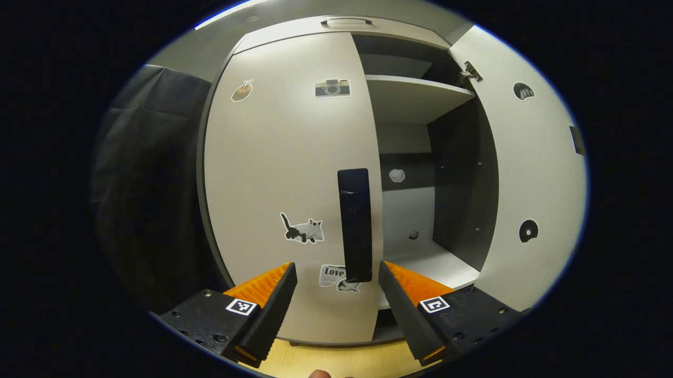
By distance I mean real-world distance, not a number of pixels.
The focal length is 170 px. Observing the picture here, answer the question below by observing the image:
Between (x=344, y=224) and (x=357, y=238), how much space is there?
0.069ft

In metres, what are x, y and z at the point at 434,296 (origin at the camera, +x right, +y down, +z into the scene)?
(0.060, 0.074, 0.071)

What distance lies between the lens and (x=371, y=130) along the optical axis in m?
0.186

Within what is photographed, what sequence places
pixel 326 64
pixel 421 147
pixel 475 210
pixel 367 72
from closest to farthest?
pixel 326 64, pixel 475 210, pixel 367 72, pixel 421 147

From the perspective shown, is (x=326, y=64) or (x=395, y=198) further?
(x=395, y=198)

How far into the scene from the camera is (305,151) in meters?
0.193

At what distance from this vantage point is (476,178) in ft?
0.935

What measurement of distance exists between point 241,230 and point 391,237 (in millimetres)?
493

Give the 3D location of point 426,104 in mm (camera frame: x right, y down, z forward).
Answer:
(214, -234, 304)

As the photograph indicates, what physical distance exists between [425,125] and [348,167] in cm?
46.0

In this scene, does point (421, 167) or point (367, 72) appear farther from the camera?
point (421, 167)

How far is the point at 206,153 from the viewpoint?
0.645ft

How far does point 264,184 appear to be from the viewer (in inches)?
7.84

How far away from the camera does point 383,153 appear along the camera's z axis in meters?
0.506

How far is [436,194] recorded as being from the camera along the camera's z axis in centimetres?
49.6

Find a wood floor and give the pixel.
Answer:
(336,362)

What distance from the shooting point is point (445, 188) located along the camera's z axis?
0.430 metres

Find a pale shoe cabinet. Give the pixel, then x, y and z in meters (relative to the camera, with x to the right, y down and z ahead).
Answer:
[399,100], at (0.139, -0.227, 0.298)

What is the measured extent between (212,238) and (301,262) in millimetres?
154
